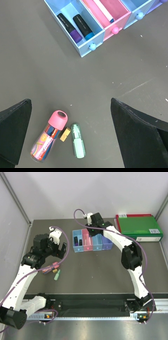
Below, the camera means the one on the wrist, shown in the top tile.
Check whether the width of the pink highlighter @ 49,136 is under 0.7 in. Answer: Nope
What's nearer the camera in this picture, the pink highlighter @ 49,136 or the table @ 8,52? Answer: The pink highlighter
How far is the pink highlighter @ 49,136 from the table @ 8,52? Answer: ~283 mm
